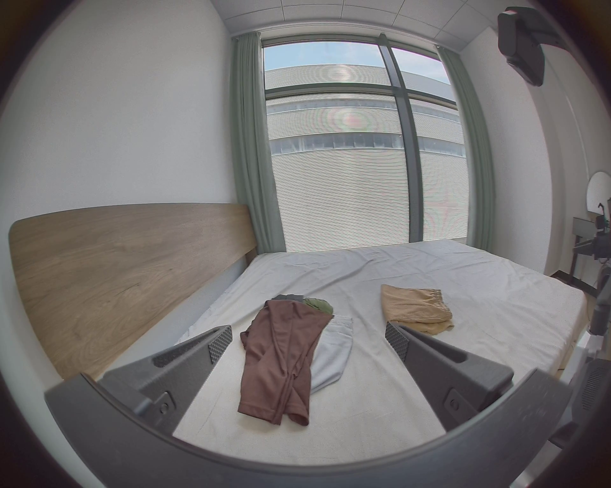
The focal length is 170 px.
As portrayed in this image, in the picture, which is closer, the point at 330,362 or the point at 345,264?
the point at 330,362

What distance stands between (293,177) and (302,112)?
686 millimetres

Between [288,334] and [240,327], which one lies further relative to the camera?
[240,327]

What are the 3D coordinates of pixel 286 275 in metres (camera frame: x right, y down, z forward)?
(-0.119, 0.184, 0.983)

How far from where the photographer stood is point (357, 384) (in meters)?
0.309

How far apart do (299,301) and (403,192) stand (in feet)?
5.093

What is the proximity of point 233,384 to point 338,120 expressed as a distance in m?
1.947

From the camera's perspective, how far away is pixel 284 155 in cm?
144.7

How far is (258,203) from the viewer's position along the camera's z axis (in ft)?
4.509

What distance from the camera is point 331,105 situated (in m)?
1.332

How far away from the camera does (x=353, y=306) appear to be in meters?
0.626

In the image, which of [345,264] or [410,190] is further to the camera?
[410,190]

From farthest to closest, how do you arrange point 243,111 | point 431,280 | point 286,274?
point 243,111, point 286,274, point 431,280

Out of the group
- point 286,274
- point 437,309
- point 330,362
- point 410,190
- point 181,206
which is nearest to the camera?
point 330,362

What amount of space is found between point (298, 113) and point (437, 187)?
158.4 cm

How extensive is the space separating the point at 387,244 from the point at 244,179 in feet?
4.919

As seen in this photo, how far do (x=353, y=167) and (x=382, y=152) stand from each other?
1.205ft

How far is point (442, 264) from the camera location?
2.840ft

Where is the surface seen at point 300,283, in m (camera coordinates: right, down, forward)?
(-0.027, 0.203, 0.867)

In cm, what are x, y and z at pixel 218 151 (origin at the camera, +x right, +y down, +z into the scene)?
(-64.8, -69.6, 102.9)

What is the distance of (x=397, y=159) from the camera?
56.41 inches

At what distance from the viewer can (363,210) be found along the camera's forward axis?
1.526 meters

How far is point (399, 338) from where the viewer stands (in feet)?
0.247
